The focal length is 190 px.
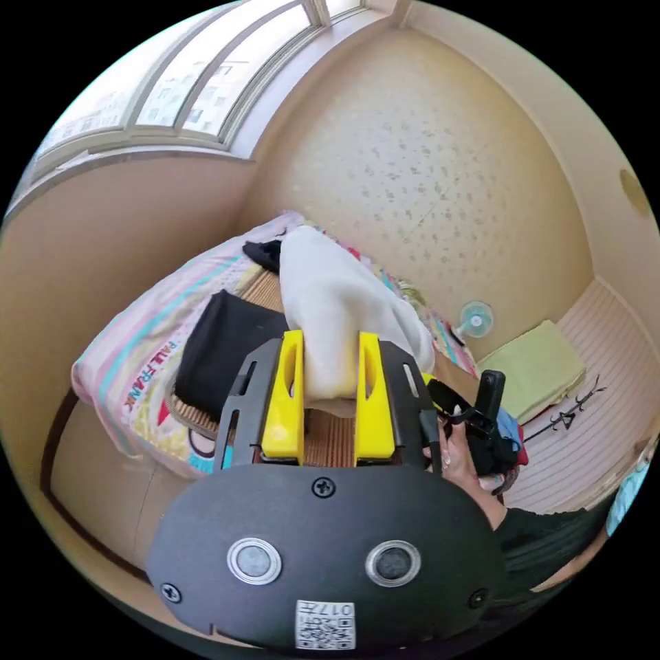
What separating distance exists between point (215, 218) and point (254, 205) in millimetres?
567

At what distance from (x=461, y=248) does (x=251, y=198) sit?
220.8 centimetres

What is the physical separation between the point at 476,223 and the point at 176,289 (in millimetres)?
2337

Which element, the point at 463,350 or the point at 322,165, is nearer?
the point at 322,165

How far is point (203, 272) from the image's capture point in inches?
22.15

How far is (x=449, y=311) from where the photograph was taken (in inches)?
81.61

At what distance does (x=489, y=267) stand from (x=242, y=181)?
2.628m

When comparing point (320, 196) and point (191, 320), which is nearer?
point (191, 320)

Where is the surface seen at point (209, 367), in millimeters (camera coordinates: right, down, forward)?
(-241, 60, 335)

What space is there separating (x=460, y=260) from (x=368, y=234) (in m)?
1.018

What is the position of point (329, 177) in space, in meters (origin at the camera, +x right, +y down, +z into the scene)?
(-0.020, -1.449, 1.425)

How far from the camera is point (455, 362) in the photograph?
4.698ft

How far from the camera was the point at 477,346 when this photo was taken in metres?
2.326

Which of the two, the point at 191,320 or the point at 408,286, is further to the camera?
the point at 408,286

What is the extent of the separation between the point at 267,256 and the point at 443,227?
172.7 centimetres

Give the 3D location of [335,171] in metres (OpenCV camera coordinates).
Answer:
(0.030, -1.491, 1.381)

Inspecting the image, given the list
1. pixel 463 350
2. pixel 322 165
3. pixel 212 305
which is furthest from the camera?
pixel 463 350

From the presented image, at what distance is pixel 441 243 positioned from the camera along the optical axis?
1625mm

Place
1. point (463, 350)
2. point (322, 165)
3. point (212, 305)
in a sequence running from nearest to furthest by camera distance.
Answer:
1. point (212, 305)
2. point (322, 165)
3. point (463, 350)

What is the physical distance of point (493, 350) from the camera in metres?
2.321

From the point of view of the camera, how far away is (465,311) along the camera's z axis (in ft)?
6.062

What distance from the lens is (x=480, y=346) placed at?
2.319m

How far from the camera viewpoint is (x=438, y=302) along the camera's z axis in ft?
6.639
